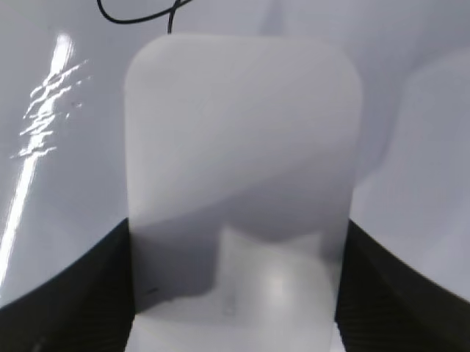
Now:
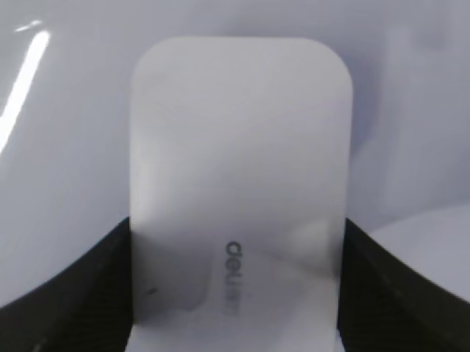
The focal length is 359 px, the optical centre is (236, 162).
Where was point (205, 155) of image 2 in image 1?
out of view
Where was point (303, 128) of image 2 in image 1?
out of view
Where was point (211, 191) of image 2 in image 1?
out of view
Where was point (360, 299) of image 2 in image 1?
on the gripper
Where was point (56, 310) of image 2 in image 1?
on the gripper
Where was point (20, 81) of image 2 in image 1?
out of view
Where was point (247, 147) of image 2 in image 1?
out of view
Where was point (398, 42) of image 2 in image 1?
out of view
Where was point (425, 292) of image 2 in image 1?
on the gripper
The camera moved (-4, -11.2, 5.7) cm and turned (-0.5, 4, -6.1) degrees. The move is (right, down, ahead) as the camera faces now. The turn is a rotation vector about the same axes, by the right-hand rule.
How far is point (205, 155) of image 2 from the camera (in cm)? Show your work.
Same point in image 1: out of view, so can't triangulate
Estimated depth ~ 9.6 cm
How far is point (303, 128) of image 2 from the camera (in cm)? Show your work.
Same point in image 1: out of view, so can't triangulate
Estimated depth ~ 9.6 cm
